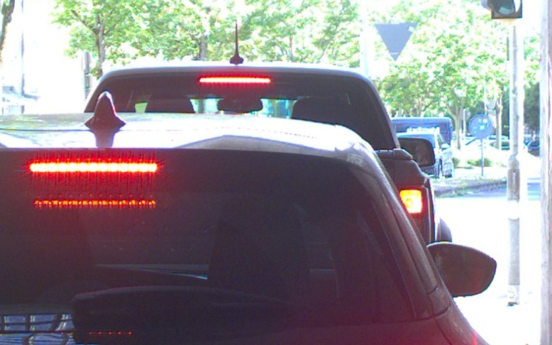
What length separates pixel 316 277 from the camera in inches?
182

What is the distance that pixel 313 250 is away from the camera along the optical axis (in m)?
4.71

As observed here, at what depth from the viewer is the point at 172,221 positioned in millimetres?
4958

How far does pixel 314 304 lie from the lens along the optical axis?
4614 millimetres

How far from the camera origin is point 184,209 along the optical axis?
4853mm
